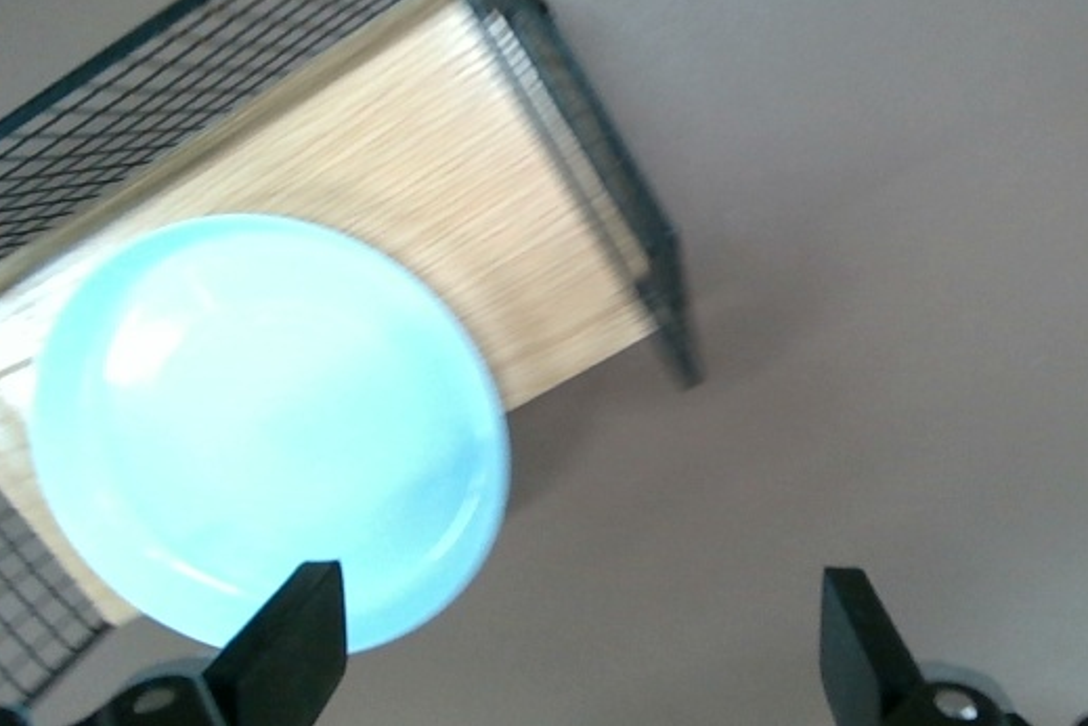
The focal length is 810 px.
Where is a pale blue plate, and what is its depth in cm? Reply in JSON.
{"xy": [258, 403], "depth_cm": 31.7}
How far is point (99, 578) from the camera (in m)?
0.345
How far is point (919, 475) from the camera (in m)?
0.497
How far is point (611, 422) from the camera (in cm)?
49.5
